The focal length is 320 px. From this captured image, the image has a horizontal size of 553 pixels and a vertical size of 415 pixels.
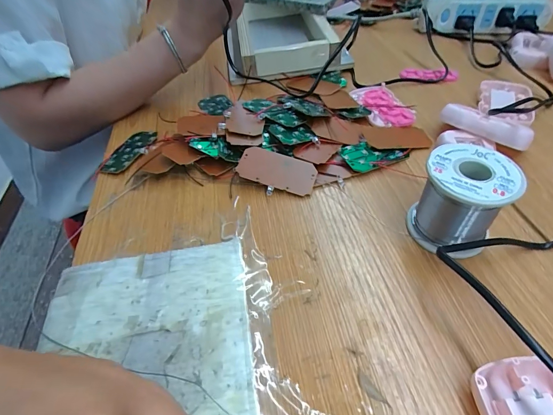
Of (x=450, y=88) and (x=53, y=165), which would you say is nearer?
(x=450, y=88)

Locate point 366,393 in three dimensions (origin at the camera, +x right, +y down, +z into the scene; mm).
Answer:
(53, 110, 190)

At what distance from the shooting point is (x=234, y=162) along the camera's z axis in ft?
1.067

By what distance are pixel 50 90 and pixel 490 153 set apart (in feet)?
1.402

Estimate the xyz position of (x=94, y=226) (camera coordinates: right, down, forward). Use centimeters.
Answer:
(-16.3, 1.8, 29.4)

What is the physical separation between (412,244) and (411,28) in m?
0.496

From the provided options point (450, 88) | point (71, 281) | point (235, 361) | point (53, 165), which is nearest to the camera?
point (235, 361)

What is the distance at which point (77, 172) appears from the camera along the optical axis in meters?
0.517

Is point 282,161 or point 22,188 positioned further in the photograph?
point 22,188

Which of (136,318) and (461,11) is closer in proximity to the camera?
(136,318)

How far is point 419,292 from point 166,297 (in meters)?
0.184

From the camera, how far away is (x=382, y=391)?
0.191 meters

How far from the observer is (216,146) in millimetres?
335

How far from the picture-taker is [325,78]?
46.7cm

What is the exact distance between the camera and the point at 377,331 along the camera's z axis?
215mm

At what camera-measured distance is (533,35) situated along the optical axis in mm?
488

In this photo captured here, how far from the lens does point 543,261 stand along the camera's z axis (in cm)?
24.4

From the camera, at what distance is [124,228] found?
0.949 ft

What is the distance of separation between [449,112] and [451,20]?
331mm

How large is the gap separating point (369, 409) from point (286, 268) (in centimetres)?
10.7

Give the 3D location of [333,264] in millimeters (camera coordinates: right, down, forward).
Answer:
(44, 45, 251)

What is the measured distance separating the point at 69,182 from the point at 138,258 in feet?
1.210

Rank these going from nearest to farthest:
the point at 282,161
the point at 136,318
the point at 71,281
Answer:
the point at 136,318
the point at 71,281
the point at 282,161
